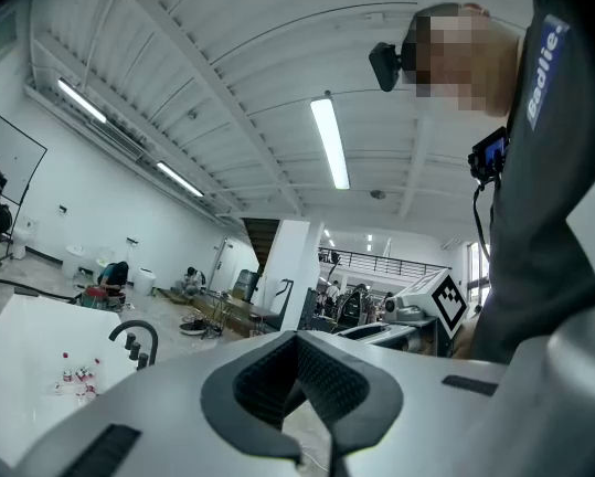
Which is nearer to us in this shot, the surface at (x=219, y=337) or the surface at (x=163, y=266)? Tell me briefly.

Looks like the surface at (x=219, y=337).

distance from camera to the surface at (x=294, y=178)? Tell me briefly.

2.82 m from the camera.

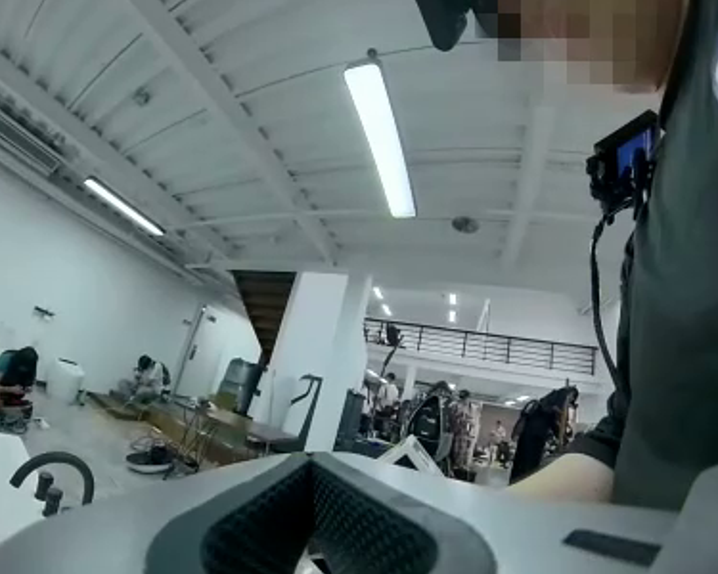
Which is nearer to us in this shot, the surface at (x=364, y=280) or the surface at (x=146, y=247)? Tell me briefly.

Looks like the surface at (x=364, y=280).

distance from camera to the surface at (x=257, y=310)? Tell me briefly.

4.58 m from the camera.

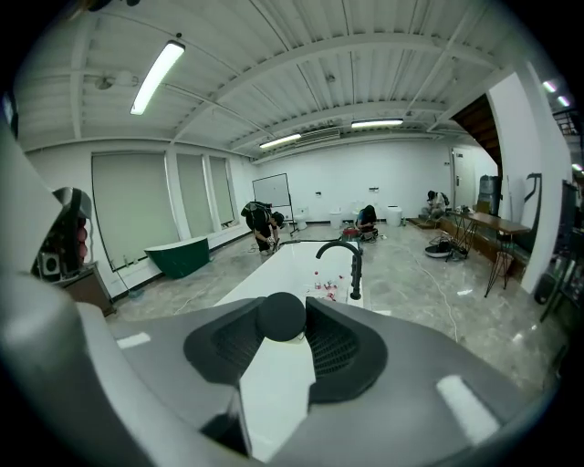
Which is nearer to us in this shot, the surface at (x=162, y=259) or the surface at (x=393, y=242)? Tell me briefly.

Looks like the surface at (x=162, y=259).

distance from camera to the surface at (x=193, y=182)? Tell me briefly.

3.04 m from the camera.

